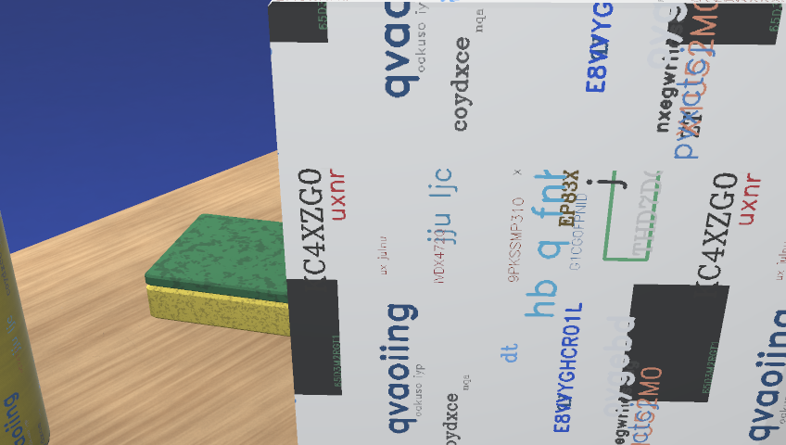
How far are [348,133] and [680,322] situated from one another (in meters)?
0.084

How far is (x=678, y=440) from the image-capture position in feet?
0.713

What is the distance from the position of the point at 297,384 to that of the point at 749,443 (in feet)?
0.349

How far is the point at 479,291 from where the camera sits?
20.0 cm

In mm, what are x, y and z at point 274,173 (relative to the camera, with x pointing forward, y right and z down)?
(603, -77, -32)

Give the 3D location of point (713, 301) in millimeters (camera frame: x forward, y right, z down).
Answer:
(199, 69, 17)

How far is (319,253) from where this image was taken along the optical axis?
197 mm

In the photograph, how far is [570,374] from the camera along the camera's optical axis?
0.210 metres

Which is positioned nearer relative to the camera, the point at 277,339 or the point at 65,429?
the point at 65,429

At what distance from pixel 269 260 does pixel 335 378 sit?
0.806 ft

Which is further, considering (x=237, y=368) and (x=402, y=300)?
(x=237, y=368)

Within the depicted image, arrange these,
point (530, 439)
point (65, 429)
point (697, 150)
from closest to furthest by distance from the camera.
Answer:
point (697, 150)
point (530, 439)
point (65, 429)

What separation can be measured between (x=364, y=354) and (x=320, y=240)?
0.030m

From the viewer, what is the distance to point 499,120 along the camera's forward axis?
0.597 ft

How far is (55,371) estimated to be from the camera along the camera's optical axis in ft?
1.366

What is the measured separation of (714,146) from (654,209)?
0.017 m

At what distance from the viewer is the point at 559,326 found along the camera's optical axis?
0.668 feet

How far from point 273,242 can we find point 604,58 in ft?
1.026

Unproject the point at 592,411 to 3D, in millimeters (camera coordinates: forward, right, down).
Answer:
(214, 46, 43)

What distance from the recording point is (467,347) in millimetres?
207

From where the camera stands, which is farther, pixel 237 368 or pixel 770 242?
pixel 237 368

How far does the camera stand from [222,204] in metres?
0.564

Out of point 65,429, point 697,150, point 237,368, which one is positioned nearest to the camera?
point 697,150
